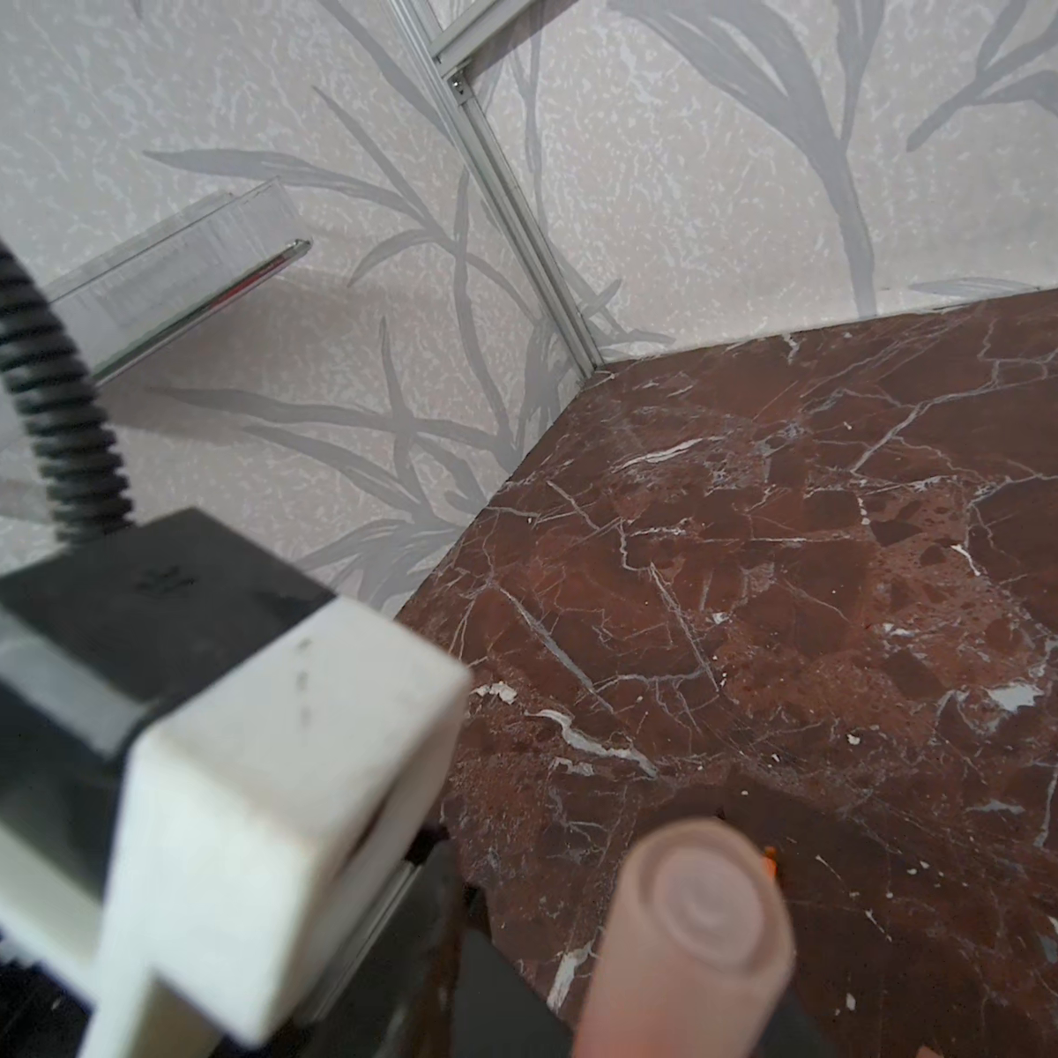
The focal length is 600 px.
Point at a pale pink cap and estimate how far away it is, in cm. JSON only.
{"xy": [684, 960], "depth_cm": 6.3}
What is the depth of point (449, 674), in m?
0.070
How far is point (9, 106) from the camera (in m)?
0.474
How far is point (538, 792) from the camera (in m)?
0.402
